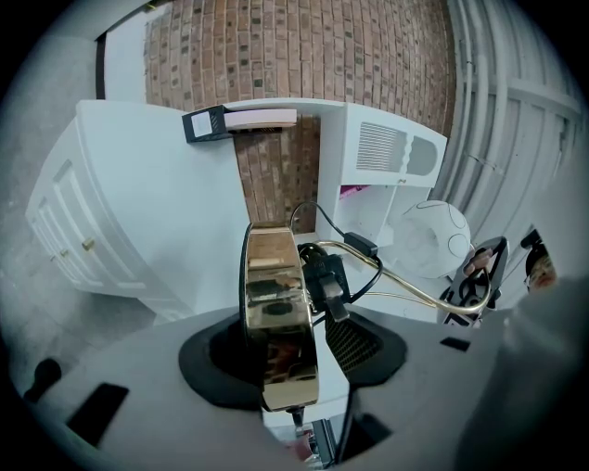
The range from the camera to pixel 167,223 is 12 inches.
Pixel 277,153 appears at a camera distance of 28 inches.
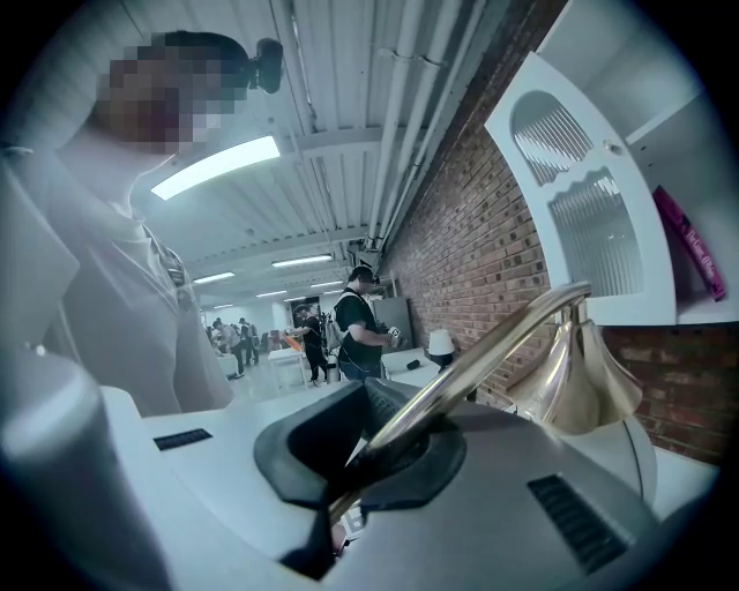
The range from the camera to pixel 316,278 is 137 inches.
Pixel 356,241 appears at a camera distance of 135 inches.
